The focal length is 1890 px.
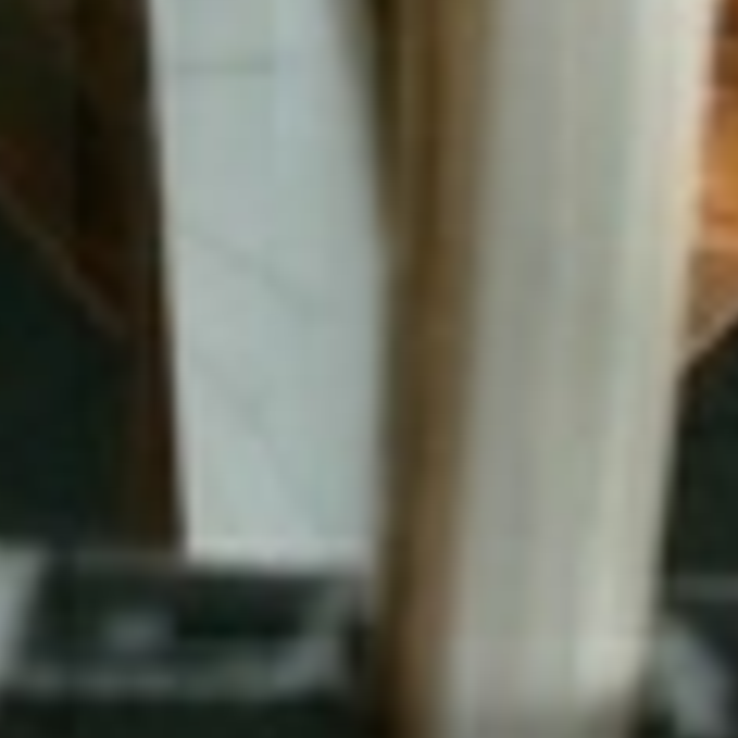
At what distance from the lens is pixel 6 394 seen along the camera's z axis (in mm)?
639

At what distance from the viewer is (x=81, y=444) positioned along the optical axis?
641 mm

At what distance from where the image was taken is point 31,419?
2.100 ft

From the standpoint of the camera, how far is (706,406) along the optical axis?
0.592 metres

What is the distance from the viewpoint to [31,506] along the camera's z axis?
2.111 ft

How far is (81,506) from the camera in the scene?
64.3 cm

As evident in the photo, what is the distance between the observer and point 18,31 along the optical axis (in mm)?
381

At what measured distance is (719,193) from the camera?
366 mm

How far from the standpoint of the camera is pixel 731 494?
1.960 feet
